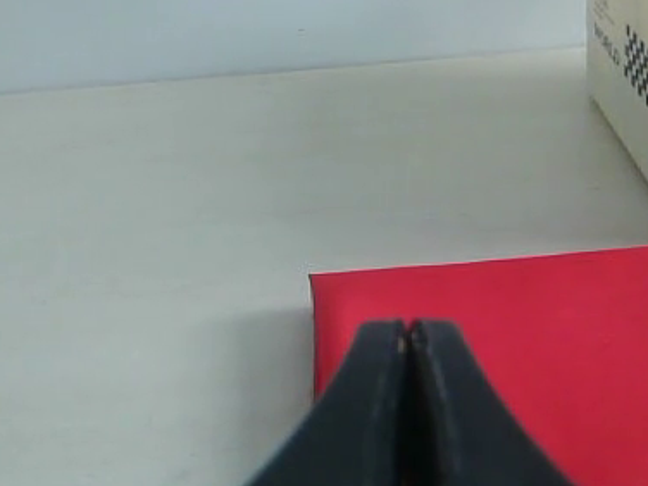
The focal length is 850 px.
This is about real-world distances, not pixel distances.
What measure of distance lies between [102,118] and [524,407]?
0.406 metres

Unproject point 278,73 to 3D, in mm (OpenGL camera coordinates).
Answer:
(-37, 136, -675)

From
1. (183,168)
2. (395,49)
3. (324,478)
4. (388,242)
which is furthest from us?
(395,49)

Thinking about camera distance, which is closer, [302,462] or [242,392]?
[302,462]

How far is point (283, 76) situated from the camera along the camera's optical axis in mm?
671

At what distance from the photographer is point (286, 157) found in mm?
561

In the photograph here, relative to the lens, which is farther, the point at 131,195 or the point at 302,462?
the point at 131,195

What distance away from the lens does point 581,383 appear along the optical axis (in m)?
0.357

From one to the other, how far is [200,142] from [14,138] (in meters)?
0.136

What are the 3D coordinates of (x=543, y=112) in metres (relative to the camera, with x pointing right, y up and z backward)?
(0.154, 0.091, -0.580)

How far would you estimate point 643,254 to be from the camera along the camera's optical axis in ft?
1.379

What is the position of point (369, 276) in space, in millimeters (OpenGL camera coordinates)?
(24, -17, -439)

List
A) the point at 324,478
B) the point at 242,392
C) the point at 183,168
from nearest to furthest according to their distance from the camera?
the point at 324,478
the point at 242,392
the point at 183,168

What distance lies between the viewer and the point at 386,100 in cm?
61.7

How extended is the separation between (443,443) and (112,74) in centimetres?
64.0

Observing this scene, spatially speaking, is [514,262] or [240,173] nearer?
[514,262]

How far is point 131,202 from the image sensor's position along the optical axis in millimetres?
533

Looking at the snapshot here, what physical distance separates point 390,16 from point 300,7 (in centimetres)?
7.1

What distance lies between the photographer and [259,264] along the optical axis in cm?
46.8

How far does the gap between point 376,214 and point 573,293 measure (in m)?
0.135

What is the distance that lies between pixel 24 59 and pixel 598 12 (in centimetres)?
43.1

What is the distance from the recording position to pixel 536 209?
1.587ft

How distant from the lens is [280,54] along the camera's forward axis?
0.674 metres
